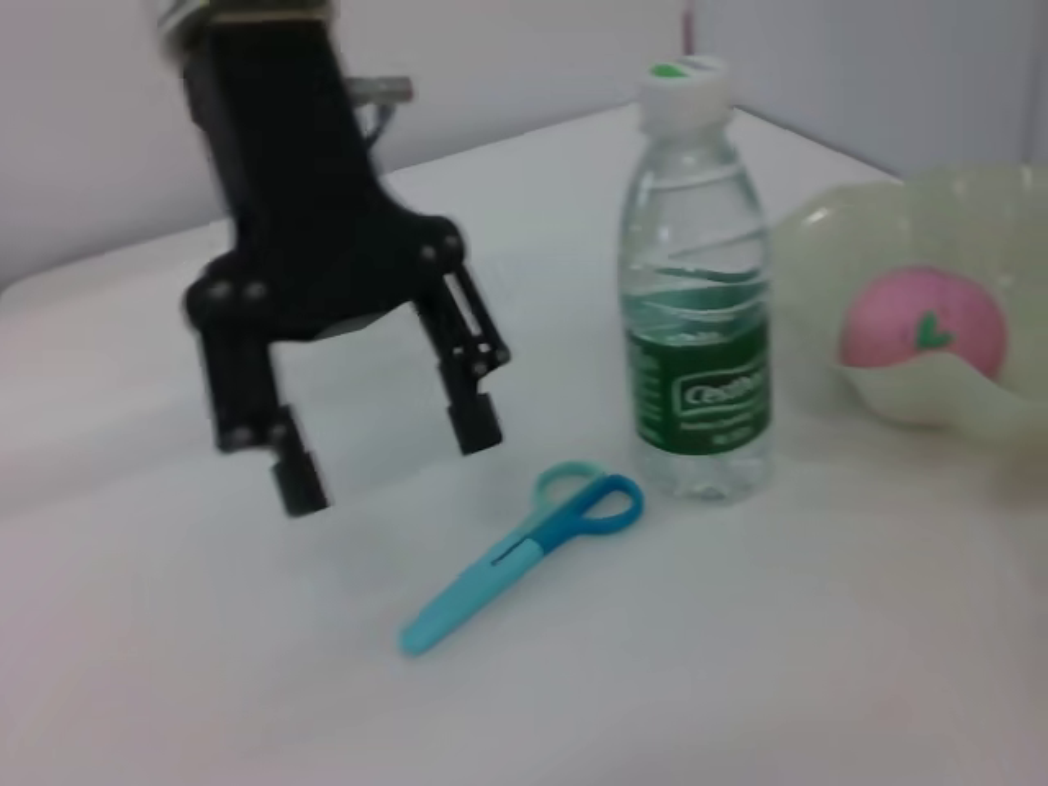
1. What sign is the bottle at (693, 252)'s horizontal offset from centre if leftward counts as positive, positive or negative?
negative
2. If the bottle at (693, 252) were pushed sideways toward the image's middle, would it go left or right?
left
